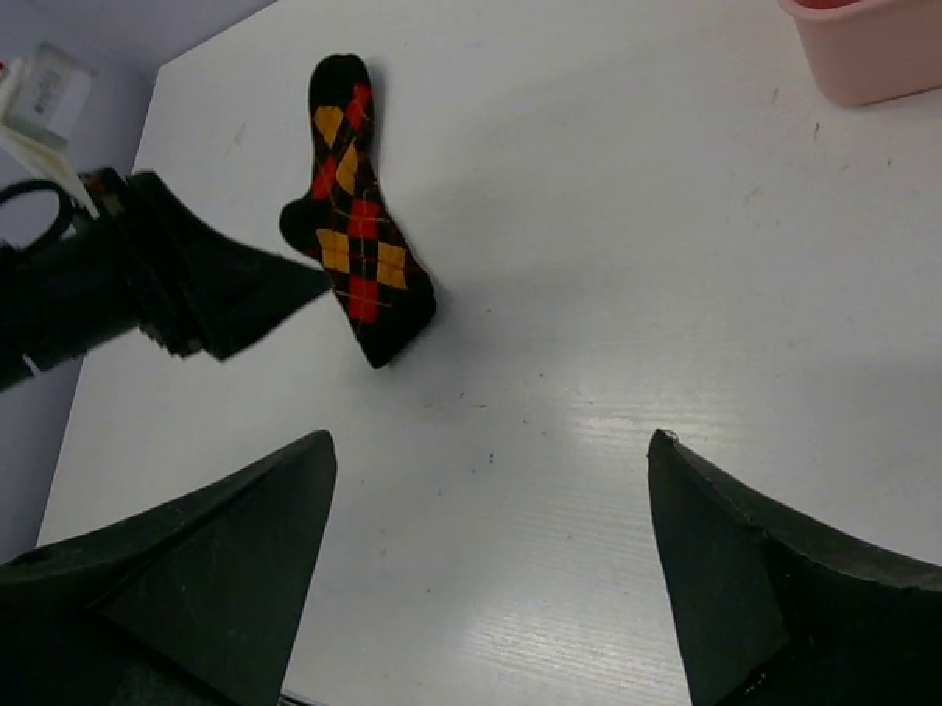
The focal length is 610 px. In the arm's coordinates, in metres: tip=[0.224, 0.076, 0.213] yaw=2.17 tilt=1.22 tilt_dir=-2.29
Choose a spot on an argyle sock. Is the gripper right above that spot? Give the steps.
Argyle sock: pixel (340, 225)
Going straight down, the gripper lands at: (726, 496)
Offset right in the picture ≈ -0.299 m
Offset up in the picture ≈ 0.237 m
Picture right, in the arm's axes = (cos(yaw), sin(yaw)) = (cos(2.17), sin(2.17)) = (-0.564, 0.826)
Picture up, in the arm's axes = (-sin(yaw), cos(yaw)) = (-0.826, -0.564)
Move = offset right × picture right + offset up × picture up = -0.299 × (-0.564, 0.826) + 0.237 × (-0.826, -0.564) = (-0.027, -0.381) m
New position = tip + move = (0.224, 0.076) + (-0.027, -0.381) = (0.197, -0.305) m
Length of the move = √((-0.027)² + (-0.381)²) = 0.382 m
Lined up (within 0.02 m)? 0.382 ≥ 0.02, so no
